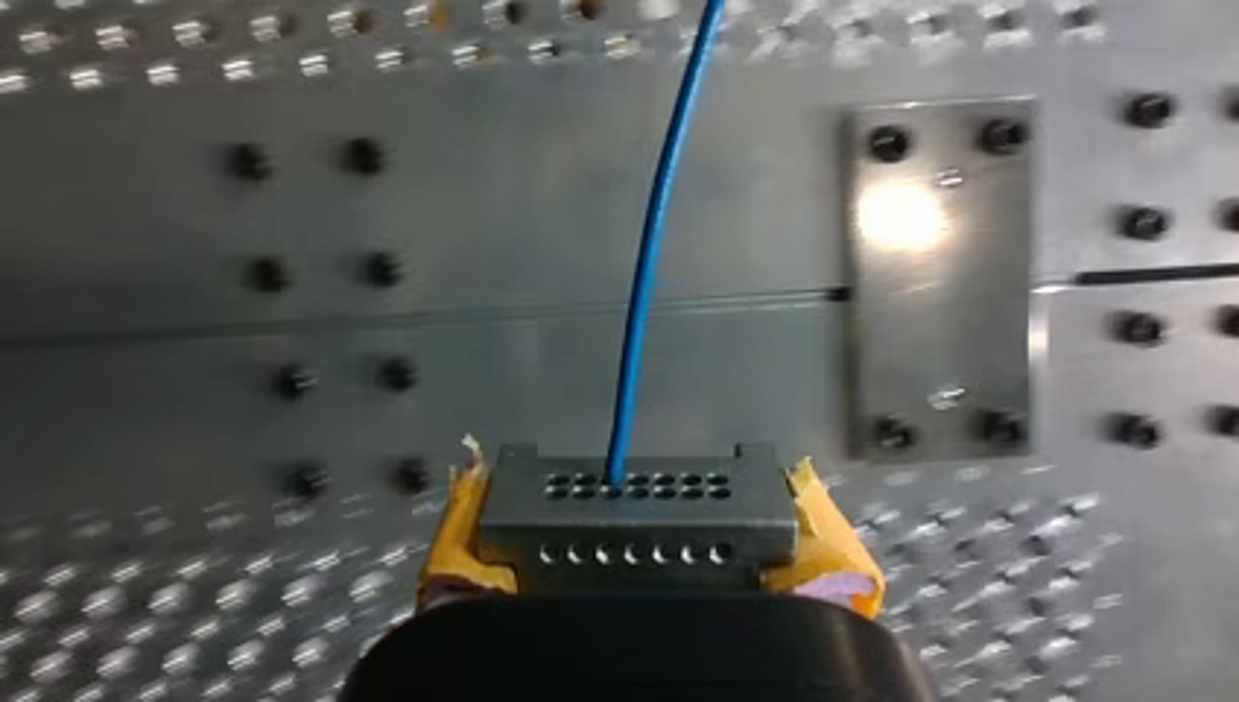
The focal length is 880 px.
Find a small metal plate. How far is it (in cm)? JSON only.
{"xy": [939, 197], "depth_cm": 23.8}
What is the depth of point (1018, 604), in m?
0.267
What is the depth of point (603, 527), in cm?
11.2
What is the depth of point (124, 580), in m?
0.261
